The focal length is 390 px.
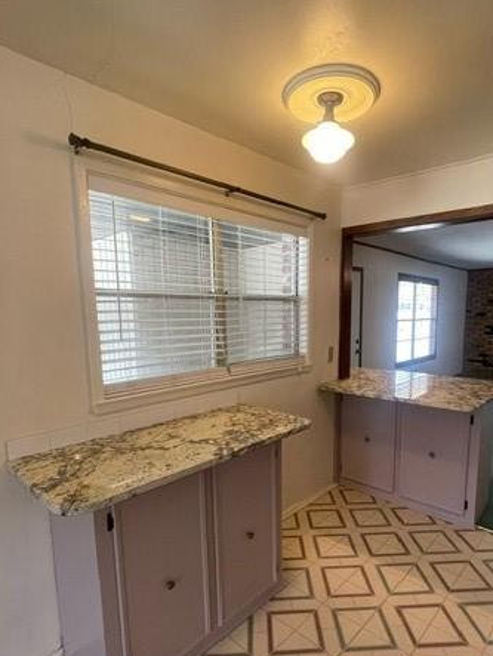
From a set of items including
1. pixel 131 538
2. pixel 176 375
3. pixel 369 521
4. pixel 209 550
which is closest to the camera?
pixel 131 538

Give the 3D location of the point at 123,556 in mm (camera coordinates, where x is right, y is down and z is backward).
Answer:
(-423, 801, -1326)

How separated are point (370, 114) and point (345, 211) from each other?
1.15 m

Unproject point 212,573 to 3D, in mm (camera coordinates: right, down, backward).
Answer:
(-144, 1072, -1609)

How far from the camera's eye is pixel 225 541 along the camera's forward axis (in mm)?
1663

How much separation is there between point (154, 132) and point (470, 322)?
8.20 metres

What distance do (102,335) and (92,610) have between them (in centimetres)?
106

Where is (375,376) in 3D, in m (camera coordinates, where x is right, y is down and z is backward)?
(1.11, 0.44, -3.24)

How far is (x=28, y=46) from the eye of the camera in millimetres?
1543

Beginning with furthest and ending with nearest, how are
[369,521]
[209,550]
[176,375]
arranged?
1. [369,521]
2. [176,375]
3. [209,550]

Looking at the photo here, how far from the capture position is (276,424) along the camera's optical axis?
1.88m

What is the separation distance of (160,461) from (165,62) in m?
1.48

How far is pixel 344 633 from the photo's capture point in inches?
63.2

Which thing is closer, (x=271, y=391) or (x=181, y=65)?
(x=181, y=65)

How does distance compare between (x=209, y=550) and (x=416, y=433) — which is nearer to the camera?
(x=209, y=550)

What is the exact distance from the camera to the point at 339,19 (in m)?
1.31

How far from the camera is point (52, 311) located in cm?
163

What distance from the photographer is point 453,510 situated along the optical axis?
7.99ft

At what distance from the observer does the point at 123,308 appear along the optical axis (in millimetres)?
1855

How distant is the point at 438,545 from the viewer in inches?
86.8

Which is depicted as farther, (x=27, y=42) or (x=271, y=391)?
(x=271, y=391)

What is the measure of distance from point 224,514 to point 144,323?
3.13ft

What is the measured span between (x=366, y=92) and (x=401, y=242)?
361 centimetres
